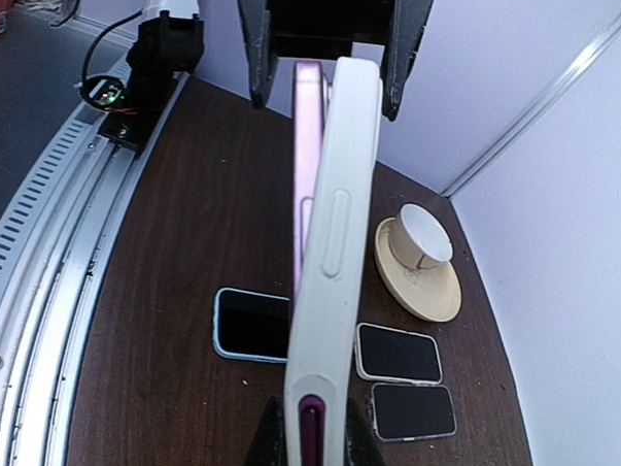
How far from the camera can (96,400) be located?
9.05 inches

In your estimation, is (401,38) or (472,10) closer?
(401,38)

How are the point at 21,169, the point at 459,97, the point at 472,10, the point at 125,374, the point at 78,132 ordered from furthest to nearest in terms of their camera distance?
1. the point at 459,97
2. the point at 472,10
3. the point at 78,132
4. the point at 21,169
5. the point at 125,374

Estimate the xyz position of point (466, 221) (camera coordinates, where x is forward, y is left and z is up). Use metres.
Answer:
(0.848, -0.404, 0.030)

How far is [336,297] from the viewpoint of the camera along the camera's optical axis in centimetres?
6.2

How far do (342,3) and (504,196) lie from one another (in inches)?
29.17

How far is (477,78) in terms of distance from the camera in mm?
671

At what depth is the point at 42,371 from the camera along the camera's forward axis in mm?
214

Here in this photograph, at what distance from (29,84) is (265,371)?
1.643 feet

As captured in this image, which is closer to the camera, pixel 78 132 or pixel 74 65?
pixel 78 132

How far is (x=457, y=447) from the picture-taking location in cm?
39.9

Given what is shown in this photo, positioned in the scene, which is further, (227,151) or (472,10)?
(472,10)

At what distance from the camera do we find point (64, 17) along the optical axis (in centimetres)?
46.1

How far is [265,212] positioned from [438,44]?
0.498 metres

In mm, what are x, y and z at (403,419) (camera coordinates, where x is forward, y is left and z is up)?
(374, -112, -227)

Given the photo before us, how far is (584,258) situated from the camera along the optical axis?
540mm

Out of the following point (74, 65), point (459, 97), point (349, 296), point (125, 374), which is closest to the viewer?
point (349, 296)

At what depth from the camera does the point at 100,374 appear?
245 mm

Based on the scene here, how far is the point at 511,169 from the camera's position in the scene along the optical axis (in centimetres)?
75.9

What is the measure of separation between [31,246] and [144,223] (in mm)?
131

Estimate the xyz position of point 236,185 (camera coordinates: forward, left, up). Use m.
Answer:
(0.475, 0.103, 0.066)

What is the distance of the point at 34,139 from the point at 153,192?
0.572 feet

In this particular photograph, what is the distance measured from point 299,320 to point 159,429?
0.270 meters
